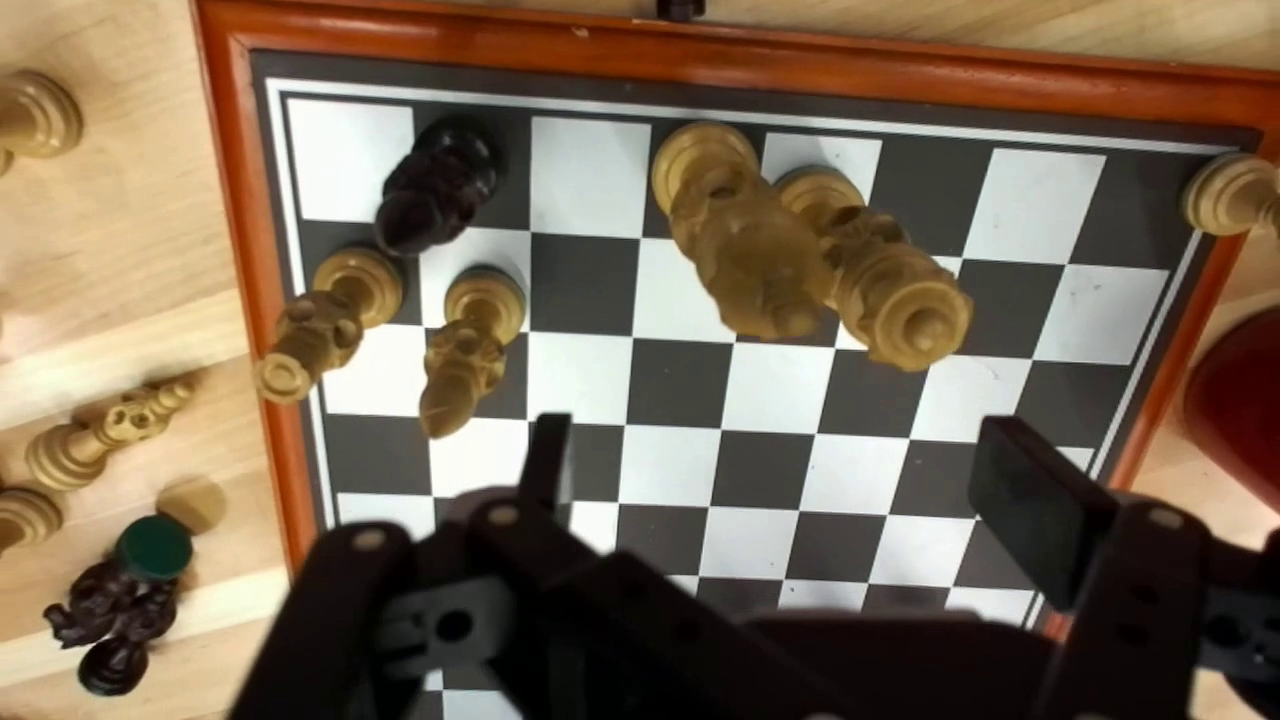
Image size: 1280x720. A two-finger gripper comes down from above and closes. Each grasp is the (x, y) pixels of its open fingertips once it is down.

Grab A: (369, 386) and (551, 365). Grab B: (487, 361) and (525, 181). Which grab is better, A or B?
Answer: A

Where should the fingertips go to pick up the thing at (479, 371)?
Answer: [[396, 334], [529, 389]]

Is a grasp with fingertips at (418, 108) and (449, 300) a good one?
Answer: Yes

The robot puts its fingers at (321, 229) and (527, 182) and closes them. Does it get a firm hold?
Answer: Yes

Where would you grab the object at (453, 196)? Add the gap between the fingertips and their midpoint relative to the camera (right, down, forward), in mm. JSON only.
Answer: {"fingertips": [[354, 119], [494, 285]], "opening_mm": 56, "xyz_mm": [-58, -42, 200]}

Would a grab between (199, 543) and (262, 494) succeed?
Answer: No

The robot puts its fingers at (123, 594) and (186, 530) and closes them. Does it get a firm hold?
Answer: Yes

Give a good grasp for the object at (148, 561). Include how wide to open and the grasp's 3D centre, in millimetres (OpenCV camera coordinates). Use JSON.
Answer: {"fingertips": [[121, 591], [171, 522]], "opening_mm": 51, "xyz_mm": [-216, 86, 321]}

